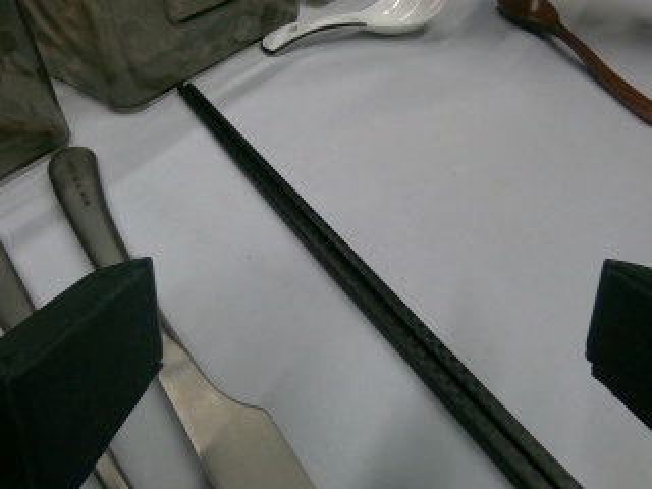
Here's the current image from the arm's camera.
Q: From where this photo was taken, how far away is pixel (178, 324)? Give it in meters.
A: That's 0.144 metres.
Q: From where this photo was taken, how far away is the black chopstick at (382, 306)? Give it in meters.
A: That's 0.154 metres.
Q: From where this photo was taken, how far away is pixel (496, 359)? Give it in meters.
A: That's 0.147 metres.
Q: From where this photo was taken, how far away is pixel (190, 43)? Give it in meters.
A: That's 0.223 metres.
